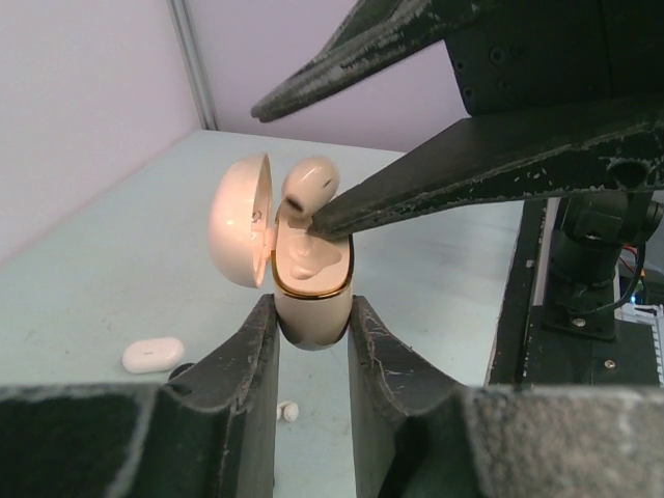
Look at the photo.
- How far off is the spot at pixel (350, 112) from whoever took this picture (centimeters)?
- 88 centimeters
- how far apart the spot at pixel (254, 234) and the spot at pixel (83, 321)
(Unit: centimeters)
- 54 centimeters
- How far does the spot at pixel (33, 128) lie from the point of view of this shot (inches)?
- 27 inches
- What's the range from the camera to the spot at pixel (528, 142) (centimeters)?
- 11 centimeters
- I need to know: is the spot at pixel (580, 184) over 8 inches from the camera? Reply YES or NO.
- NO
